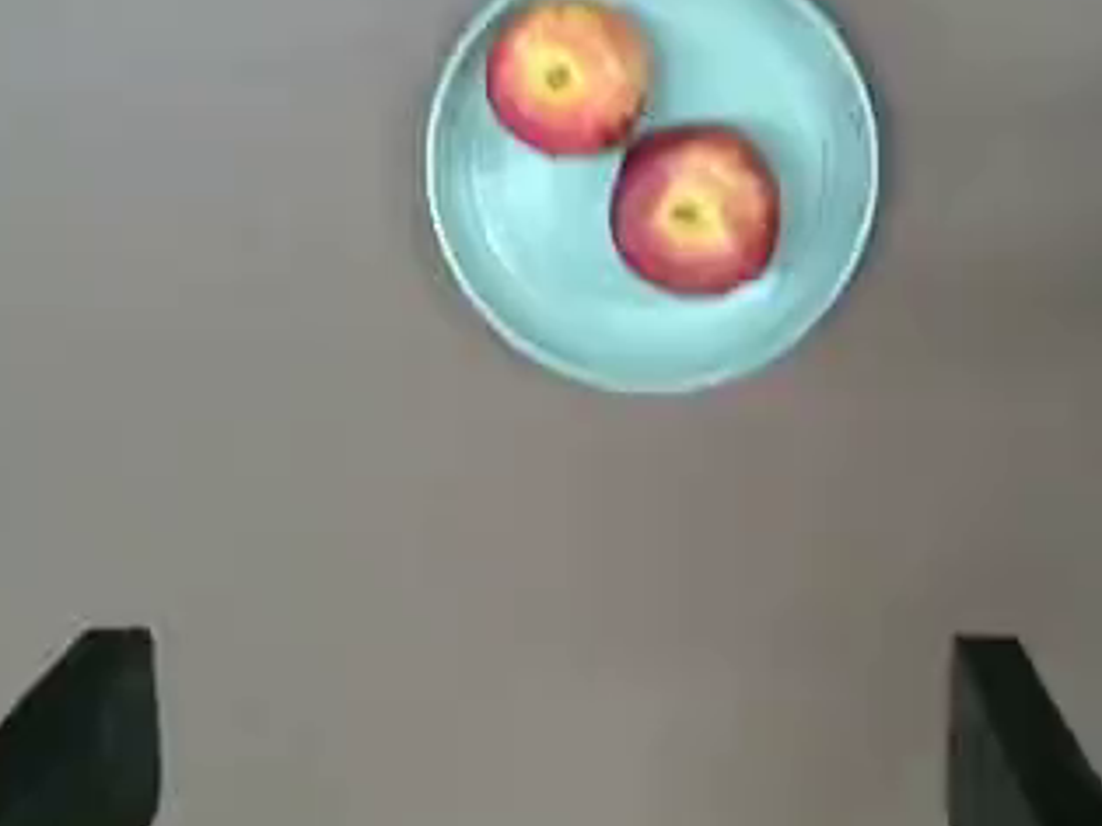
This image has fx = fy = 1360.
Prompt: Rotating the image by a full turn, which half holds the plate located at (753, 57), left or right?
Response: right

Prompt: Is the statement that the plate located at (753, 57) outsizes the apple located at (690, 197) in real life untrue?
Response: no

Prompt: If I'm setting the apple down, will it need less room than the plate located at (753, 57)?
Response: yes

